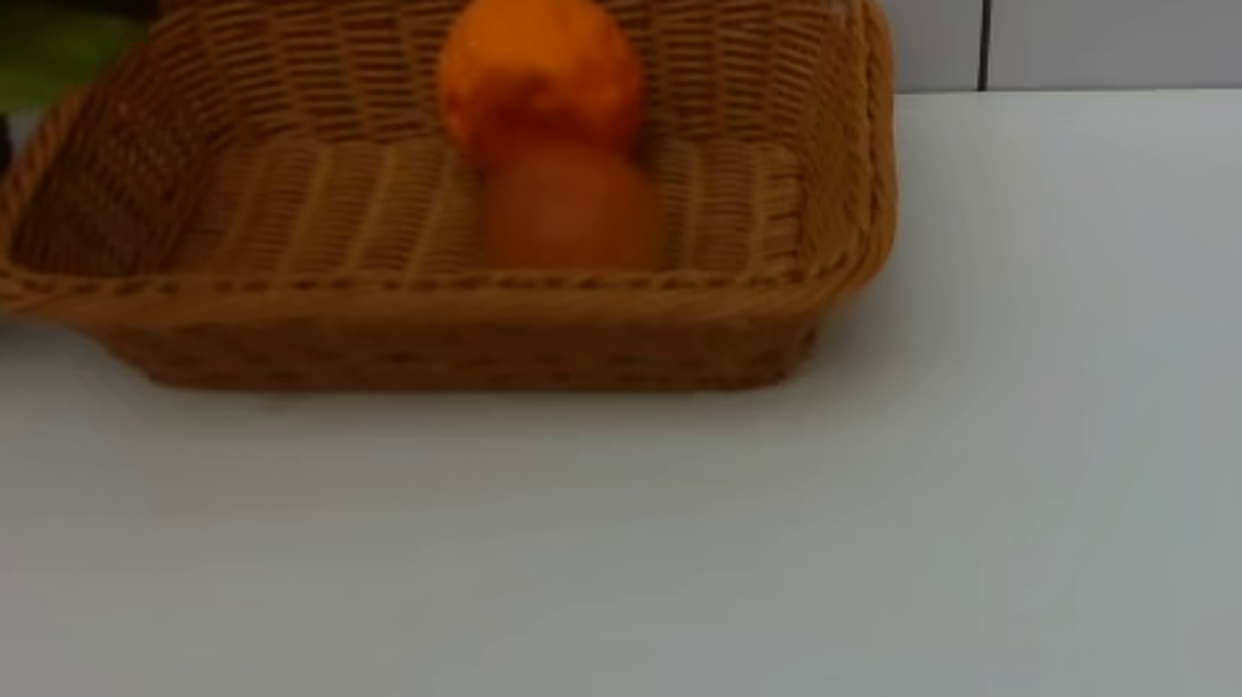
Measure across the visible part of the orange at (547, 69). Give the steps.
True size: about 7.2 cm
Endpoints: (439, 80), (638, 61)
Size in the image = sqrt((638 - 439)^2 + (80 - 61)^2) = 200 px
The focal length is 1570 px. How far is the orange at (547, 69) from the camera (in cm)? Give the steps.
Depth = focal length * true size / size in the image = 1570 * 7.2 / 200 = 56.5 cm
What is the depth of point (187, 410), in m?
0.553
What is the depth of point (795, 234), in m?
0.597
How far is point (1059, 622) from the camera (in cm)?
48.0
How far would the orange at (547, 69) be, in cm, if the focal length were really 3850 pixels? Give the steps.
Depth = focal length * true size / size in the image = 3850 * 7.2 / 200 = 138.6 cm
